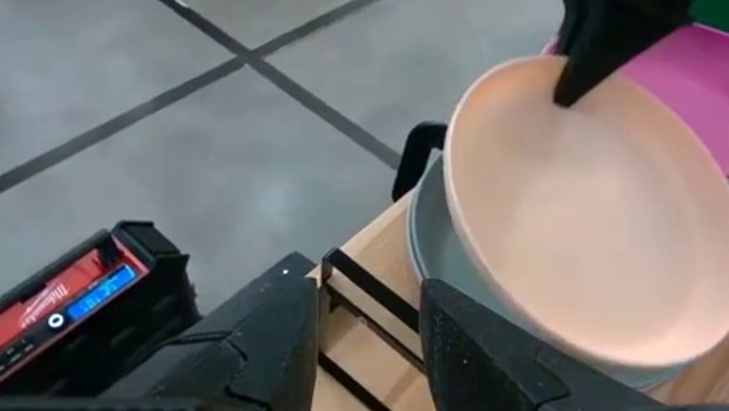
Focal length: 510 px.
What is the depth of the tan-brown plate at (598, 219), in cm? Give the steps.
Real size ≈ 18.4 cm
Edges: (484, 77), (706, 349)
Size in pixels = √((706 - 484)² + (349 - 77)²) = 351 px
Distance from the camera = focal length × real size / size in pixels = 510 × 18.4 / 351 = 26.7 cm
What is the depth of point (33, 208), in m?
1.575
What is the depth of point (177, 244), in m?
1.520
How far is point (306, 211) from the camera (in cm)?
163.1
